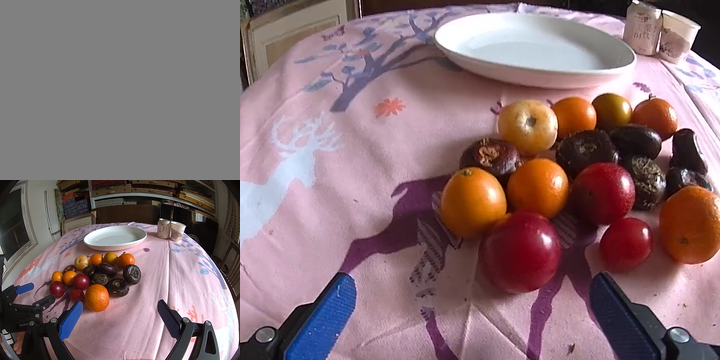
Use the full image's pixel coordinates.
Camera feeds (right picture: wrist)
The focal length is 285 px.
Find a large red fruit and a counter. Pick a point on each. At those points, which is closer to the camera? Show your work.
Large red fruit: pixel (519, 252), depth ≈ 12.2 cm
Counter: pixel (291, 179), depth ≈ 20.1 cm
Comparison: 12.2 < 20.1
Answer: large red fruit
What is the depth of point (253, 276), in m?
0.144
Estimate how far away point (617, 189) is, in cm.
14.5
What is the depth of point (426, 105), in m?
0.259
